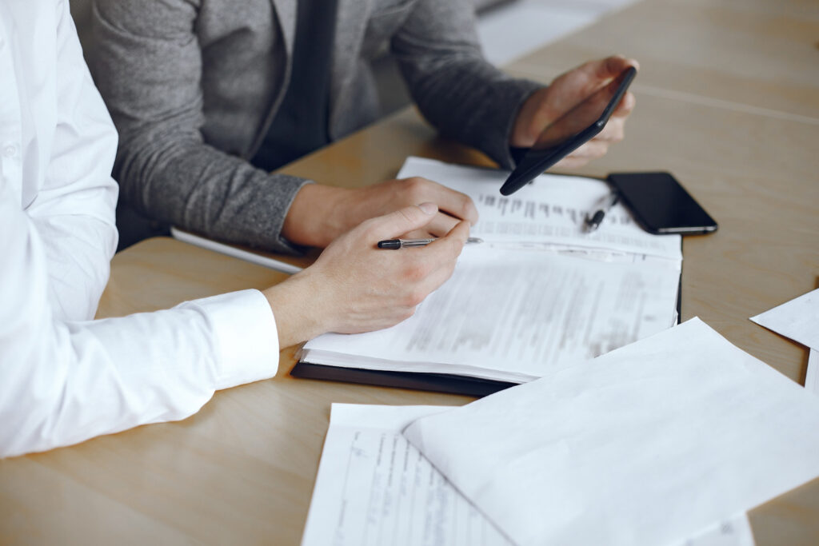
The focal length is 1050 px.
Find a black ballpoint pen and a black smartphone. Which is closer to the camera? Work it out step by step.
Black ballpoint pen: pixel (415, 242), depth: about 82.8 cm
Black smartphone: pixel (569, 132), depth: about 99.7 cm
Comparison: 82.8 < 99.7
Closer to the camera: black ballpoint pen
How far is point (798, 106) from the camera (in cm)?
126.6
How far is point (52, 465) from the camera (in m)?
0.71
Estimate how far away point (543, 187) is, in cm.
101.9
